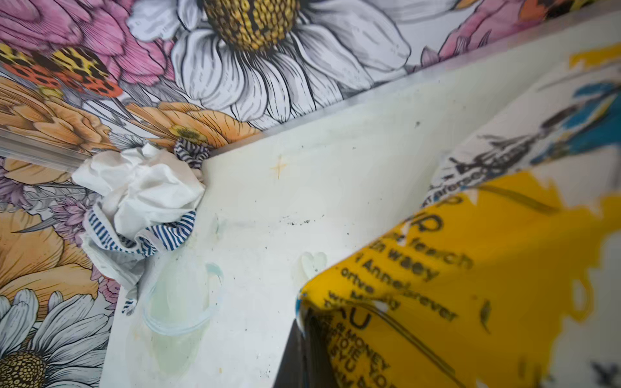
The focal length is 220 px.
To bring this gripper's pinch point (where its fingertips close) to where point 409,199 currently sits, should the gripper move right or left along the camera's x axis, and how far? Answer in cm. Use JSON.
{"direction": "right", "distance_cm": 9.5}

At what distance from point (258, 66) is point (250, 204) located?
16.8cm

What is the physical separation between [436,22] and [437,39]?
0.016 m

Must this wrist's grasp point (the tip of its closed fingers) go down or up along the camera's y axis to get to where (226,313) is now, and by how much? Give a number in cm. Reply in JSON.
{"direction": "down", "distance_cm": 9.2}

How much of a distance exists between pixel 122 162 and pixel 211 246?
0.986 ft

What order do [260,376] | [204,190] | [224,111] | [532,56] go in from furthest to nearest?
[204,190]
[224,111]
[260,376]
[532,56]

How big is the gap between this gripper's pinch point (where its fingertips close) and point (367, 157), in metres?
0.177

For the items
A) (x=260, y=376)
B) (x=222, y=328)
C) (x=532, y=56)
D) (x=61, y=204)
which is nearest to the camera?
(x=532, y=56)

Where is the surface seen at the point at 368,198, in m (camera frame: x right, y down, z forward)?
(0.064, -0.005, 0.218)

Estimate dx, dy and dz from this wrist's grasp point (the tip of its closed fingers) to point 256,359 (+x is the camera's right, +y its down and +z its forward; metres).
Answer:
(-0.056, 0.122, 0.164)

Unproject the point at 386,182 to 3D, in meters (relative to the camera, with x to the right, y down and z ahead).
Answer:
(0.079, -0.019, 0.211)

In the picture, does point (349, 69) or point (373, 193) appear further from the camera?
point (349, 69)

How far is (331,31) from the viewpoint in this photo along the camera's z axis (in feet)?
0.656

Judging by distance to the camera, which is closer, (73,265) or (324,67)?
(324,67)

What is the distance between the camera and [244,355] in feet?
0.888

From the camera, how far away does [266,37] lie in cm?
21.1

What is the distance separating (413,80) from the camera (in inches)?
8.71

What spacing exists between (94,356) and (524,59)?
0.930 meters

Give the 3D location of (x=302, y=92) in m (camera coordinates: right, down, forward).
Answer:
(-0.003, -0.134, 0.278)

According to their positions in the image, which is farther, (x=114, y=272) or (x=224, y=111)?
(x=114, y=272)

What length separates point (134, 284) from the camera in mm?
441

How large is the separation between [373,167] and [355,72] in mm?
105

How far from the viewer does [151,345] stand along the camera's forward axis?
0.406m

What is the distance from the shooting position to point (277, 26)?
0.200 metres

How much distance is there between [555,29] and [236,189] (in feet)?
1.207

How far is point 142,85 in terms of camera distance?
11.44 inches

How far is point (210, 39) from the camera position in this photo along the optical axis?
0.715 feet
